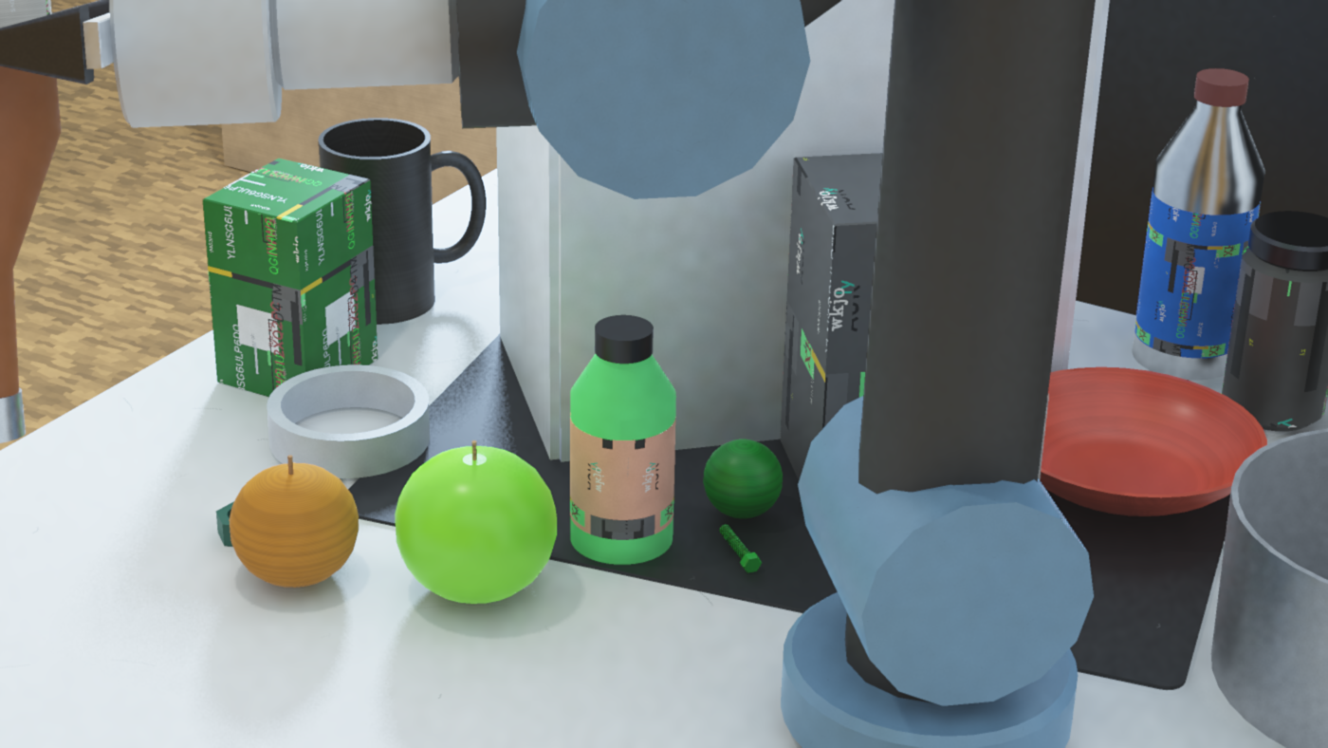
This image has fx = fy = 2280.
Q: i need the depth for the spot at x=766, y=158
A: 4.0ft from the camera.
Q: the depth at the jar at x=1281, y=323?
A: 4.3ft, roughly.
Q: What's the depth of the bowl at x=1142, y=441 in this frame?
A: It's about 4.3ft away.
